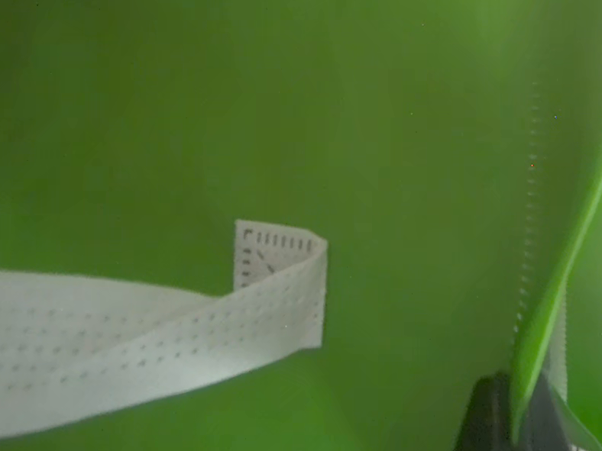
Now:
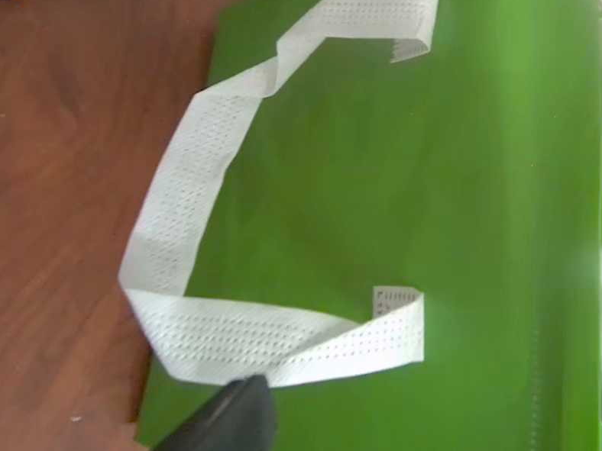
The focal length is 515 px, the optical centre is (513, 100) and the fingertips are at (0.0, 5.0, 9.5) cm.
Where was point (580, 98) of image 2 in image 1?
out of view
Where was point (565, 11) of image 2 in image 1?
out of view
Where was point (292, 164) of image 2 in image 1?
[83, 5]
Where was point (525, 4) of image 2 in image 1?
out of view
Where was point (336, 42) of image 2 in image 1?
out of view
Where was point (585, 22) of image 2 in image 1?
out of view
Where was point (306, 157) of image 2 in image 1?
out of view
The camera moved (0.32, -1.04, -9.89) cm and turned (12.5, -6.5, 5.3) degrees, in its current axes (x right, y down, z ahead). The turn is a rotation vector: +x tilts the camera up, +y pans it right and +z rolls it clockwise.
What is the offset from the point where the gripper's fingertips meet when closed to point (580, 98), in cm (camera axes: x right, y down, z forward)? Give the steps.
Same point in image 1: out of view, so can't triangulate
Depth by eye ≈ 18.1 cm
Right of the camera = (x − centre x) × depth / focal length = (580 − 513) × 18.1 / 515 = 2.4 cm
Down from the camera = (y − centre y) × depth / focal length = (98 − 100) × 18.1 / 515 = -0.1 cm
From the fingertips = (right, down, depth) − fingertips = (2.4, -0.1, 18.1) − (0.0, 5.0, 9.5) = (2.4, -5.1, 8.6) cm
Between the fingers? no
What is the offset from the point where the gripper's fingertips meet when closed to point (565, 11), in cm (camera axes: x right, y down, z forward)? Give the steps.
Same point in image 1: out of view, so can't triangulate
Depth by eye ≈ 19.4 cm
Right of the camera ≈ 2.0 cm
Down from the camera ≈ -3.2 cm
From the fingertips = (right, down, depth) − fingertips = (2.0, -3.2, 19.4) − (0.0, 5.0, 9.5) = (2.0, -8.2, 9.9) cm
Between the fingers? no
